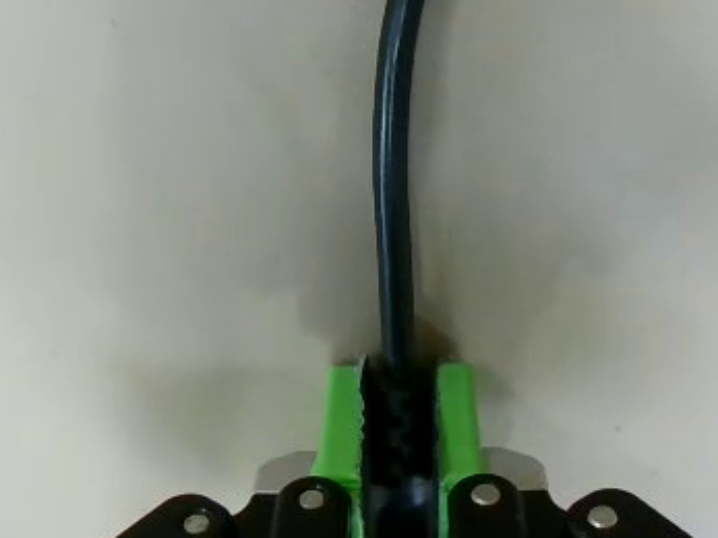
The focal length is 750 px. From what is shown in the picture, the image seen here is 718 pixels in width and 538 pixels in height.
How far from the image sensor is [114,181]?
147 mm

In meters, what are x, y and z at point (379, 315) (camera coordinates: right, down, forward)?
(0.004, 0.010, 0.156)

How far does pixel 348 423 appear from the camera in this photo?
4.94 inches

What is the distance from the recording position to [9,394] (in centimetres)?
16.9

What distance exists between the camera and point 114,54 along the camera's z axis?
5.38 inches

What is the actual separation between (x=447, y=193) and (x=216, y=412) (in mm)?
72

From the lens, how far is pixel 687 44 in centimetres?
13.1

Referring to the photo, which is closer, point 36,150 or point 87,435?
point 36,150

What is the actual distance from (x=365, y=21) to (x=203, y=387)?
3.41 inches

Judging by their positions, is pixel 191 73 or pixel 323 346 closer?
pixel 191 73

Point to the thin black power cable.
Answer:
[392,110]

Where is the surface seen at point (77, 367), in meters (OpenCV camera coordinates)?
(-0.065, 0.023, 0.165)

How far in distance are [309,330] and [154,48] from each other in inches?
2.58

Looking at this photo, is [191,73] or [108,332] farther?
[108,332]

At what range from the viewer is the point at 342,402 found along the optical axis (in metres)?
0.132

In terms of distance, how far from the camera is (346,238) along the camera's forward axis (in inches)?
5.89

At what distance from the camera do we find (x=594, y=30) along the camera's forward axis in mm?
131

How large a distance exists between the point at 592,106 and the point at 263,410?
96 millimetres
